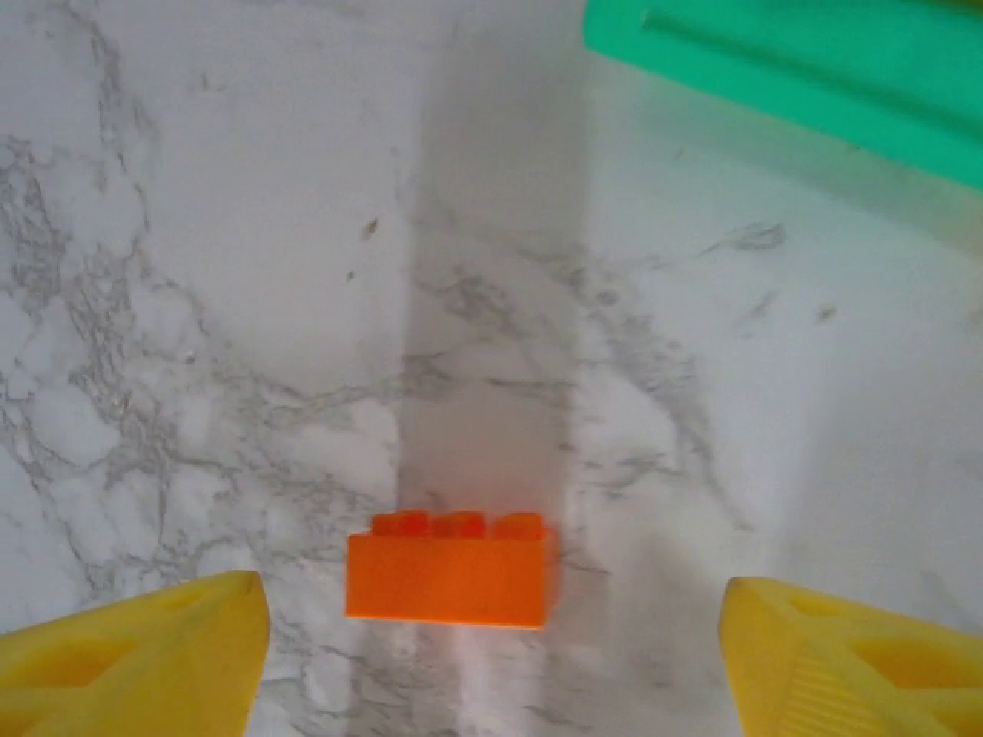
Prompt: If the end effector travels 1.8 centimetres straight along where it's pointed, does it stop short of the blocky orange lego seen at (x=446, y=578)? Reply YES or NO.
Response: YES.

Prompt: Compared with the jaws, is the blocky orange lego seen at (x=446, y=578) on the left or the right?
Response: Left.

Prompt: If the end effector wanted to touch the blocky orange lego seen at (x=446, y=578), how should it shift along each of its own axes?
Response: 1.1 centimetres to the left; 3.0 centimetres down; 3.8 centimetres forward.

